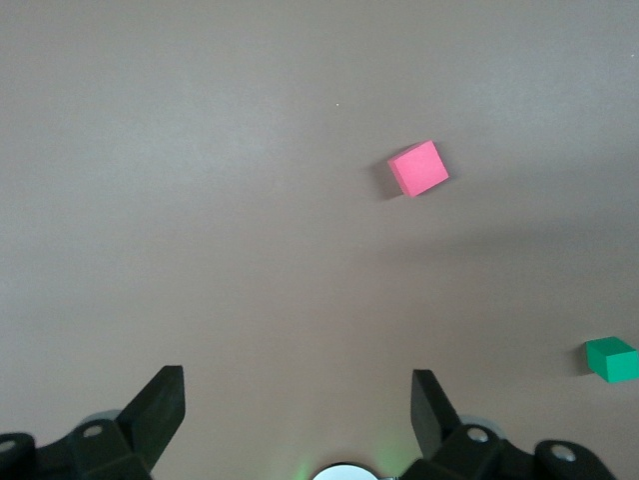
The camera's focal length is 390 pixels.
Operator: From where this photo was taken, how far away is the surface at [543, 302]? A rough figure will do. Tell me briefly.
Robot: About 645 mm.
Operator: From where this photo was taken, how far away is the surface at [361, 94]? A rough figure will do. Tell me briefly.
Robot: About 582 mm.
Operator: From where this photo was taken, how far away is the surface at [121, 72]? A rough figure will do. Tell me briefly.
Robot: About 583 mm.
Operator: From where this photo was taken, how far away is the surface at [421, 275]? A rough figure will do. Tell me briefly.
Robot: About 639 mm.
